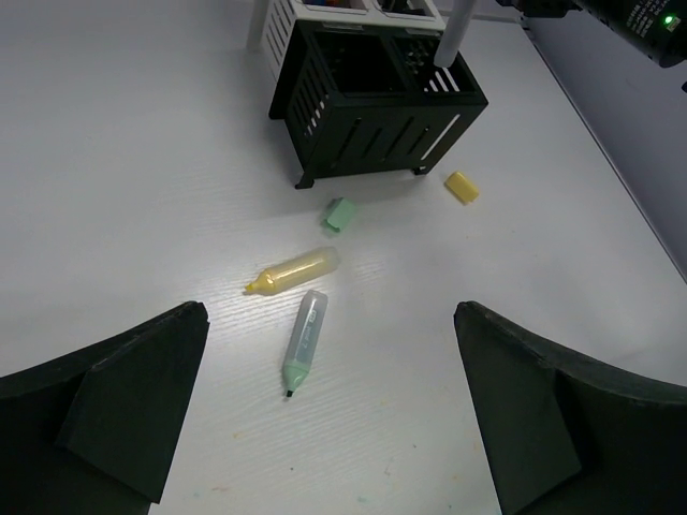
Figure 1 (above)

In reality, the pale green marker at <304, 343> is 1.0 in wide.
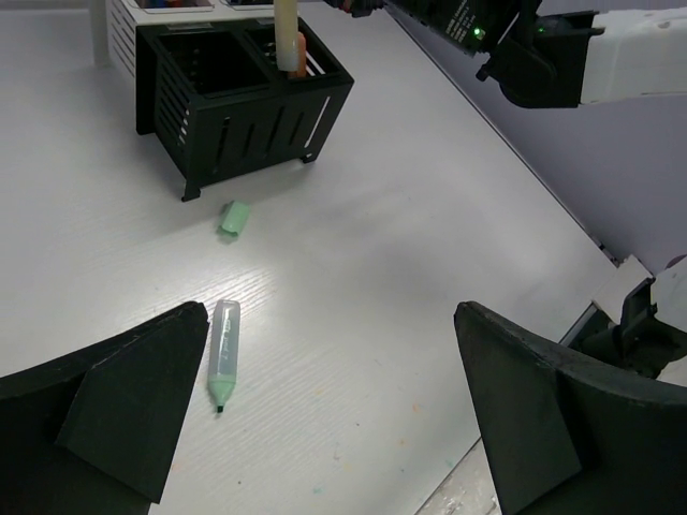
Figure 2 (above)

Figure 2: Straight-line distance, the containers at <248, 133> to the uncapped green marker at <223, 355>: 8.5 in.
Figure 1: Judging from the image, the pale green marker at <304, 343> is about 4.0 in long.
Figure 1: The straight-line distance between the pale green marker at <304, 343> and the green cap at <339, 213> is 5.8 in.
